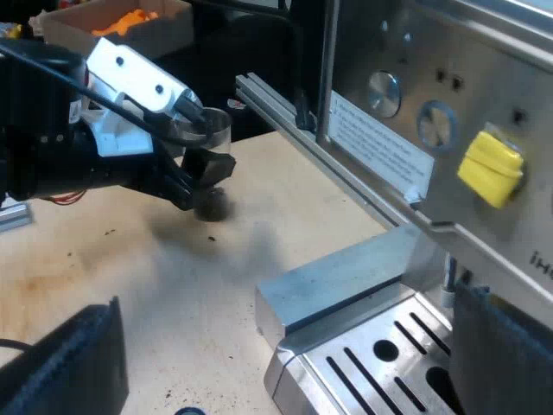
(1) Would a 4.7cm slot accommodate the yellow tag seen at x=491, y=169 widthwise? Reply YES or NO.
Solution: YES
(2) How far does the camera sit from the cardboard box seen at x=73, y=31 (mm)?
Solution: About 936mm.
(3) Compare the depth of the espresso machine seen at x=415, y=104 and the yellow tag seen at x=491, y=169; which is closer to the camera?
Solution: I'd say the yellow tag.
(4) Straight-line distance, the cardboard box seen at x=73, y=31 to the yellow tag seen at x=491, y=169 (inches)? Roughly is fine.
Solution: Roughly 37in in a straight line.
